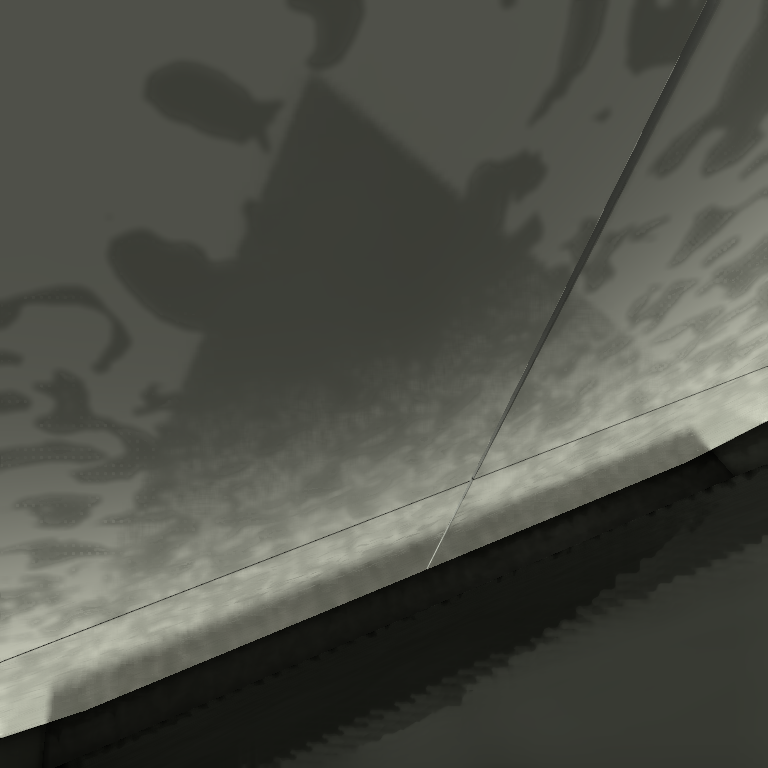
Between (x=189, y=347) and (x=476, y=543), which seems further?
(x=476, y=543)

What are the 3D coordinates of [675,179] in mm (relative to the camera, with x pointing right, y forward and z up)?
(97, 122, 68)

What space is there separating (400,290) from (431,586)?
56.25 inches

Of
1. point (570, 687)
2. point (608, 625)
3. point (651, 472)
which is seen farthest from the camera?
point (651, 472)

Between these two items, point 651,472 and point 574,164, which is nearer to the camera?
point 574,164

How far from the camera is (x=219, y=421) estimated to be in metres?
0.14

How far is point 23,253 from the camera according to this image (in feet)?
0.24

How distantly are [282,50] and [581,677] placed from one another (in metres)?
0.15

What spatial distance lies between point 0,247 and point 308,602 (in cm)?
93.4

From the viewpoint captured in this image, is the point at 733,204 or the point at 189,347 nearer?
the point at 189,347

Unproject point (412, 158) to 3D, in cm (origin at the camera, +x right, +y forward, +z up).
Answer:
(0.7, 8.6, 5.3)

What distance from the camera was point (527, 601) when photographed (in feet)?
0.96

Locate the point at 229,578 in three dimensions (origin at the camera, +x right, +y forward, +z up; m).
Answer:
(-0.156, 0.370, -0.196)

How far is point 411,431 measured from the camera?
0.22 metres

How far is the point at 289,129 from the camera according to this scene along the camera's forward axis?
0.07 meters

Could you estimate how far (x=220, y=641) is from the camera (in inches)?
34.29

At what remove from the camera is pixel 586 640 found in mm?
123

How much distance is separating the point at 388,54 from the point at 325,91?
1.3 cm

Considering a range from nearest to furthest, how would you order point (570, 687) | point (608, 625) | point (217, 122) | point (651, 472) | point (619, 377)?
point (217, 122), point (570, 687), point (608, 625), point (619, 377), point (651, 472)

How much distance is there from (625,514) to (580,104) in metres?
1.68

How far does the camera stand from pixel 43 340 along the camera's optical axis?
9.1cm

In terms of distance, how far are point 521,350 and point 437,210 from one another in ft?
0.34

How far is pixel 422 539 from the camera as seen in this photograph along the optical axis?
634mm
